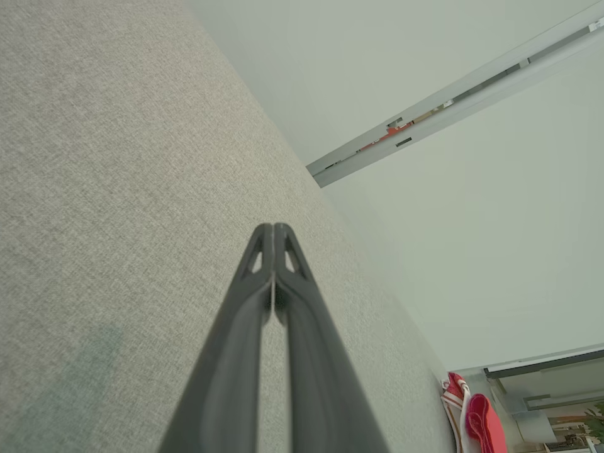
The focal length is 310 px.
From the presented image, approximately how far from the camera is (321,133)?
2.359 ft

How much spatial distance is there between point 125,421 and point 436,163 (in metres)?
0.77

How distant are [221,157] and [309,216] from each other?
0.14 metres

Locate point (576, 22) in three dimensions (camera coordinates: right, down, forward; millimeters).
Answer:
(489, -364, 556)

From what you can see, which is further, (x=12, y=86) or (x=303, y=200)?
(x=303, y=200)

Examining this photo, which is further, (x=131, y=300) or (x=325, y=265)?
(x=325, y=265)

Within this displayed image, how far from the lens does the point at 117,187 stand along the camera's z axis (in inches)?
6.53

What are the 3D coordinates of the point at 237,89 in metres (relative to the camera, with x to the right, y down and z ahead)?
(-0.076, -0.167, 0.356)

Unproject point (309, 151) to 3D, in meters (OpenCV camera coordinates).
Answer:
(0.019, -0.186, 0.750)

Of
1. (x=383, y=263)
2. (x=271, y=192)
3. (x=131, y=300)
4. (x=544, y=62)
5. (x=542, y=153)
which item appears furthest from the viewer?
(x=383, y=263)

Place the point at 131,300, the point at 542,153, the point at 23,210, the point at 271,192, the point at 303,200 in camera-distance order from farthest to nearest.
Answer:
the point at 542,153 → the point at 303,200 → the point at 271,192 → the point at 131,300 → the point at 23,210

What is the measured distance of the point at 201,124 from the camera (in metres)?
0.26

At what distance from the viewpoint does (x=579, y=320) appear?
1004 millimetres

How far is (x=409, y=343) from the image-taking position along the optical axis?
50.5cm

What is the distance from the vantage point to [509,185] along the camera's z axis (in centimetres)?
76.1

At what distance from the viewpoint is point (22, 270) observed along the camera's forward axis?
4.57 inches

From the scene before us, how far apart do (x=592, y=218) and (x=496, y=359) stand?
24.01 inches

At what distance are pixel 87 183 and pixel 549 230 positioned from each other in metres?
1.00

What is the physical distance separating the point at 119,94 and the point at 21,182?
9.7cm

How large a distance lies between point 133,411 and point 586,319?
4.234 ft

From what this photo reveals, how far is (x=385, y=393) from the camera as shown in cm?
35.3

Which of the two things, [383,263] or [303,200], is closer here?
[303,200]

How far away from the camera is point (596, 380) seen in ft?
11.62
